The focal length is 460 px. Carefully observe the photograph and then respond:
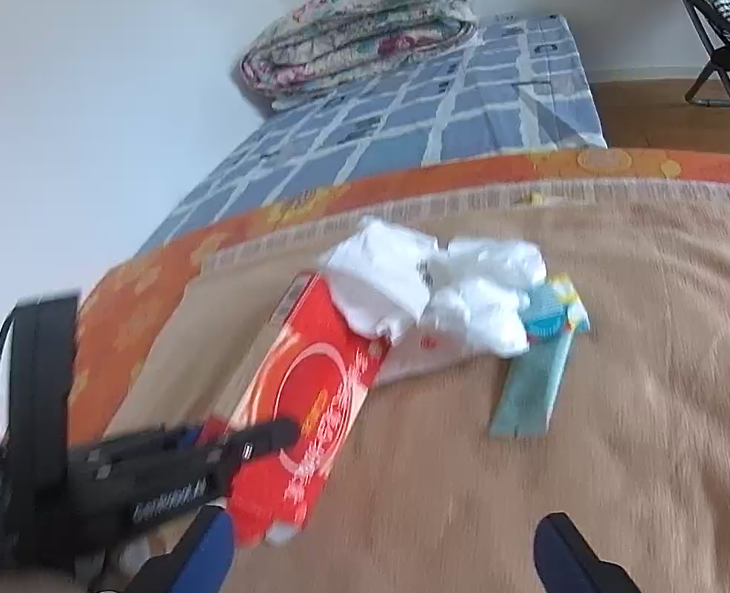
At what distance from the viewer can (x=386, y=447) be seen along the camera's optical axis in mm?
267

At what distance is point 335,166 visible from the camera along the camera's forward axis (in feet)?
2.553

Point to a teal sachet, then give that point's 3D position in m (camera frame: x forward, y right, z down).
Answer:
[530,383], at (0.249, 0.096, 0.048)

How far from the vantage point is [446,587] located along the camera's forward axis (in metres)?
0.189

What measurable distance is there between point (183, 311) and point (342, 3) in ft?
3.507

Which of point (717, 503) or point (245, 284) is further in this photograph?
point (245, 284)

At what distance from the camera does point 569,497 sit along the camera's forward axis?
198mm

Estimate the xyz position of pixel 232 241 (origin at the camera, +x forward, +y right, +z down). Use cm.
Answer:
(65.3, -19.3, -8.6)

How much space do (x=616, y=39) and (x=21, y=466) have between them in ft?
6.115

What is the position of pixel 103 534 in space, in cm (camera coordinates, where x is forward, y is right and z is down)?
(13.9, -10.5, 8.7)

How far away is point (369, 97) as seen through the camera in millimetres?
1087

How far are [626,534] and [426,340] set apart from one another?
0.169 meters

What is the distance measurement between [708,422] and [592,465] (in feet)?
0.241

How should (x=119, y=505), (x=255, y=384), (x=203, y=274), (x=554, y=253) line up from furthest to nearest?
(x=203, y=274), (x=554, y=253), (x=255, y=384), (x=119, y=505)

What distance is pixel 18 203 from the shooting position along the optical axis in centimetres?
76.8

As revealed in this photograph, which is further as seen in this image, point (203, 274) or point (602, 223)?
point (203, 274)

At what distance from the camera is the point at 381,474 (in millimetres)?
255

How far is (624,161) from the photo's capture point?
434 mm
